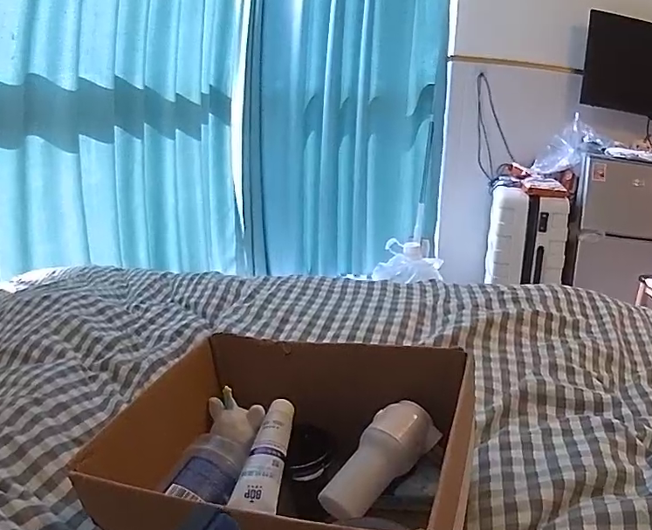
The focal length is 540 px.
Q1. Work out how far the surface at 72,162 is from the camera's viewpoint. [meters]
A1. 1.32

Q2. From the camera, how far is the surface at 346,307 (meters)?
A2. 0.71

Q3. camera to the surface at 435,378 distance pls
[meters]
A3. 0.38

Q4. Can you tell how far the surface at 366,239 is from the camera (meters)?
A4. 2.57

Q5. What's the camera depth reading for the surface at 421,99 (meters)?
A5. 2.36

